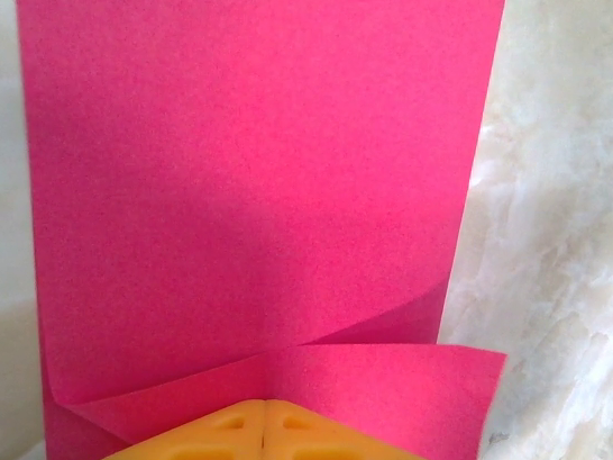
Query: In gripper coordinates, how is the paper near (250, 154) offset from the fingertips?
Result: left 2mm, up 55mm and forward 6mm
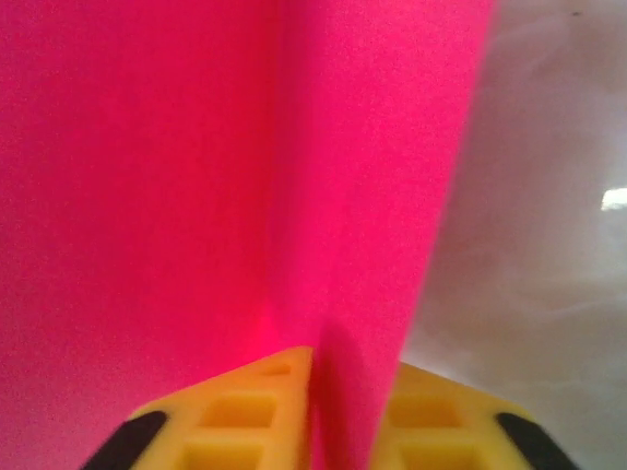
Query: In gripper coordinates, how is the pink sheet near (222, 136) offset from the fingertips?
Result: left 32mm, up 37mm and forward 52mm
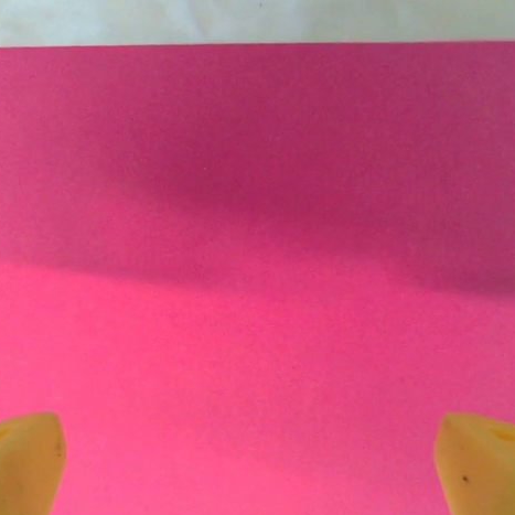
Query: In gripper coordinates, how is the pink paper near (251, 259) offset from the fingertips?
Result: right 1mm, up 21mm and forward 45mm
